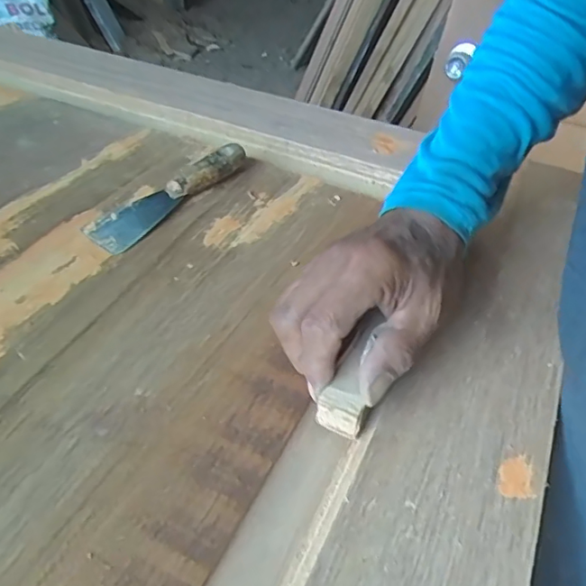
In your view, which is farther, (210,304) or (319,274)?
(210,304)

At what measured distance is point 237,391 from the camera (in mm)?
329

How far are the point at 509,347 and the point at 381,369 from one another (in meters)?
0.117

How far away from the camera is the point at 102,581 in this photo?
24.7 centimetres

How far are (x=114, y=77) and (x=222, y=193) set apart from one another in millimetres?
285

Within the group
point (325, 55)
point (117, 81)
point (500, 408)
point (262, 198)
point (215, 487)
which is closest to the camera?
point (215, 487)

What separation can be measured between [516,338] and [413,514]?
0.151 meters

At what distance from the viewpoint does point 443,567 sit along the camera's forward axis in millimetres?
252

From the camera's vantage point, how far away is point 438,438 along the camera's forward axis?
30.2cm

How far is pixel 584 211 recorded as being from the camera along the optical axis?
26.2 cm

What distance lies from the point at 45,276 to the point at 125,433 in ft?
0.497

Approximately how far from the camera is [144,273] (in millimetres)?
399

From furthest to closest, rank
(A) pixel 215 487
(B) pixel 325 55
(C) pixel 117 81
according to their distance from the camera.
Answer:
(B) pixel 325 55, (C) pixel 117 81, (A) pixel 215 487

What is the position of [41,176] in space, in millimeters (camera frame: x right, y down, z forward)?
(-229, -106, 489)

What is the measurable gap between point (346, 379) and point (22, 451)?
0.594 ft

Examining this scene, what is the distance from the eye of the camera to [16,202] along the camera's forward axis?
452 millimetres

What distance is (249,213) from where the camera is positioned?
46.2cm

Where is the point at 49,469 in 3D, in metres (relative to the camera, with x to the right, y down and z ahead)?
(-0.129, 0.093, 0.284)

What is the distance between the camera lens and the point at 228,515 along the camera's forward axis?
10.76 inches

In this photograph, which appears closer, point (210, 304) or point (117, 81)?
point (210, 304)

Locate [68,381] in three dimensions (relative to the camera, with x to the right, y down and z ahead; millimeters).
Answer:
(-136, 54, 324)

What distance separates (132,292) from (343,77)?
1.897 meters

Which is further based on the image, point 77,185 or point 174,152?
point 174,152
